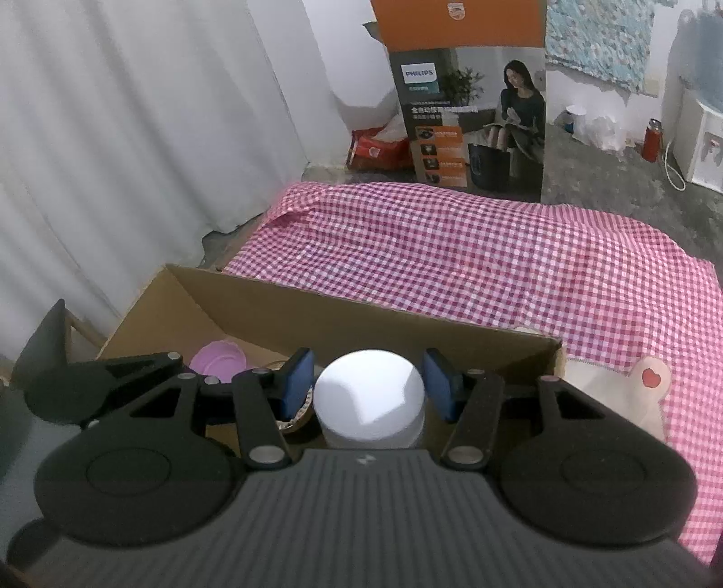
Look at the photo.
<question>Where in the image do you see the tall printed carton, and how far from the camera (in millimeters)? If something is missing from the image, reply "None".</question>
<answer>column 470, row 112, 910 mm</answer>
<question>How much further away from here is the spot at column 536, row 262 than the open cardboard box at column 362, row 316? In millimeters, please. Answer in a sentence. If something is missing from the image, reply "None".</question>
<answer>The camera's distance to the spot at column 536, row 262 is greater than its distance to the open cardboard box at column 362, row 316 by 93 mm.</answer>
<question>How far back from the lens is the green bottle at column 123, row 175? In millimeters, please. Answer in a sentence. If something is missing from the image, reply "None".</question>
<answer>None</answer>
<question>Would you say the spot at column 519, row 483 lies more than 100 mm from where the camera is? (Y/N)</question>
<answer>N</answer>
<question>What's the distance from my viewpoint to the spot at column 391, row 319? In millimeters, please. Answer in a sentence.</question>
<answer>The distance from the camera to the spot at column 391, row 319 is 192 mm.</answer>
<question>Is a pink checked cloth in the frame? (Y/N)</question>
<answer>Y</answer>
